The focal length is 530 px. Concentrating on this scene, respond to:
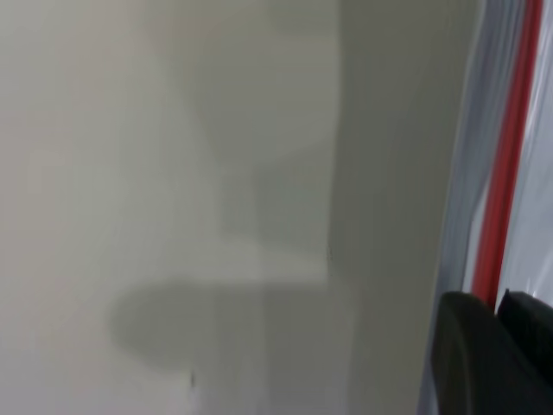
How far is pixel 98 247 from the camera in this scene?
213mm

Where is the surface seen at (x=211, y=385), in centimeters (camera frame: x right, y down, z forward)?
(-2.8, 6.8, 21.0)

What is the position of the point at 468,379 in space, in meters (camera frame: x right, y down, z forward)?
(0.032, 0.028, 0.092)

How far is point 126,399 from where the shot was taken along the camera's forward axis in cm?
20.5

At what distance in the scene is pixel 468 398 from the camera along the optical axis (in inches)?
3.41

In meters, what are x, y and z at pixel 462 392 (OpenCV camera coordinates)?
(0.031, 0.031, 0.093)

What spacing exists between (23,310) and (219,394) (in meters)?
0.082

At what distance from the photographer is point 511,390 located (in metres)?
0.088

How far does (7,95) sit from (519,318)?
207mm

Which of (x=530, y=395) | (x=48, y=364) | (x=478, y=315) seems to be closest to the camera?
(x=530, y=395)

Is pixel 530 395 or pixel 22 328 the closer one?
pixel 530 395

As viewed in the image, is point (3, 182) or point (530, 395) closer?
point (530, 395)

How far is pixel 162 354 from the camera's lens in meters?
0.209

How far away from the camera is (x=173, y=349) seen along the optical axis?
0.688 feet

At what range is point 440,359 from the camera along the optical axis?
123mm

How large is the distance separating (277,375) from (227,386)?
0.020 meters

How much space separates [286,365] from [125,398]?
63 mm

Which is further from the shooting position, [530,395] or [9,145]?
[9,145]

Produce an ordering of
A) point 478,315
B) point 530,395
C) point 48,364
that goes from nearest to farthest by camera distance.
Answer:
point 530,395 → point 478,315 → point 48,364

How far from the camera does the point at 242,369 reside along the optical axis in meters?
0.212

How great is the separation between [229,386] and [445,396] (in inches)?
4.44

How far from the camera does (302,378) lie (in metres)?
0.215
